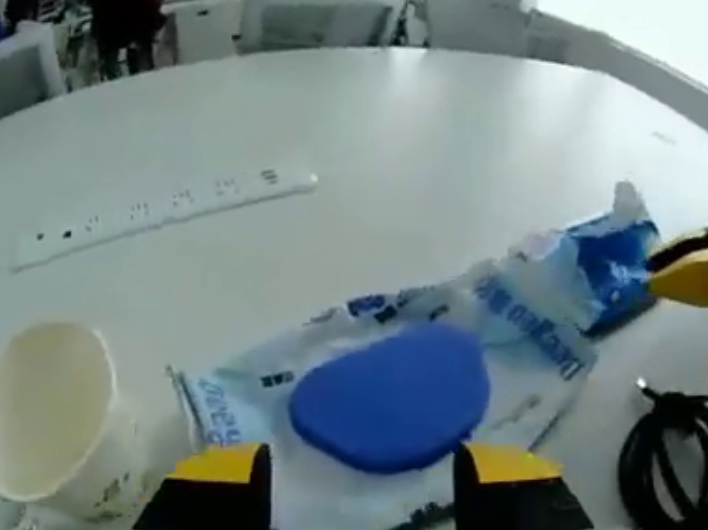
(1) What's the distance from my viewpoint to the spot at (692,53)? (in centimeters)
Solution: 134.9 centimeters
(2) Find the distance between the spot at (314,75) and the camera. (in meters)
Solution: 0.636 meters
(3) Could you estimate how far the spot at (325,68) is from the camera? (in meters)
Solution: 0.673 meters
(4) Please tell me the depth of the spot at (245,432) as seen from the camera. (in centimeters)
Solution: 17.9 centimeters
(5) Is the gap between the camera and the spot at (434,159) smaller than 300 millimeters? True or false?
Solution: false
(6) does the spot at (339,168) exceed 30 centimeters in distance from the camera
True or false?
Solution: true
